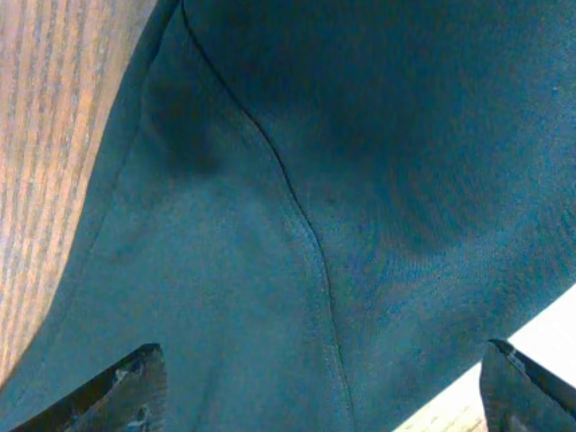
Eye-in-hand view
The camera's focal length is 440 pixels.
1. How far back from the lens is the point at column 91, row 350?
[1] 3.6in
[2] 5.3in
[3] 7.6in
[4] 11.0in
[3]
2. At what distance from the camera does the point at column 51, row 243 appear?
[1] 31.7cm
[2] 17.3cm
[2]
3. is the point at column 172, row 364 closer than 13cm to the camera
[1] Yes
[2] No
[2]
